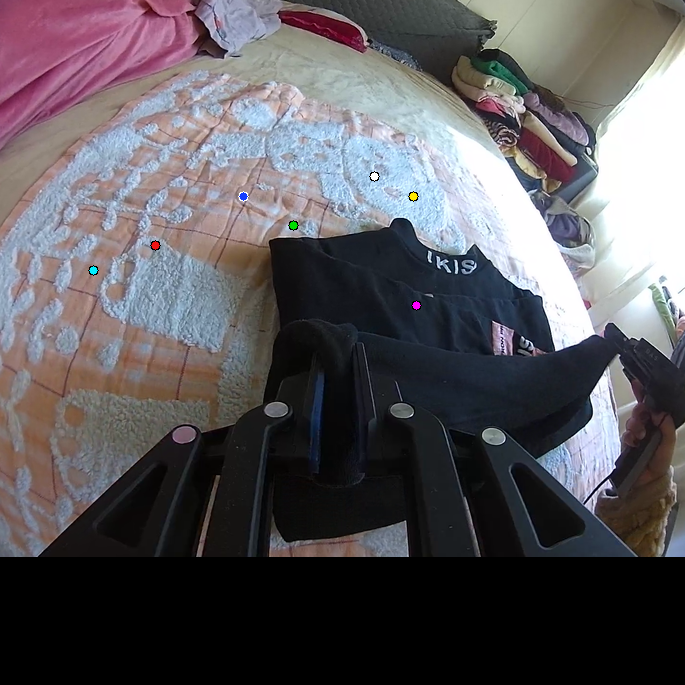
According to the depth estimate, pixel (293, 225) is 0.28 m from the camera.
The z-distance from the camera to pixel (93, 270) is 0.17 m.
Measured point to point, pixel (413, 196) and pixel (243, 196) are 0.25 m apart.
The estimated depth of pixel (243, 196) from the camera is 0.27 m.
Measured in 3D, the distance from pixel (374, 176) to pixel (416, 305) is 0.22 m.
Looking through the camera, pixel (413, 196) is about 0.42 m away.
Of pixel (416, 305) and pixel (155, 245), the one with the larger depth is pixel (416, 305).
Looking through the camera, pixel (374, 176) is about 0.39 m away.
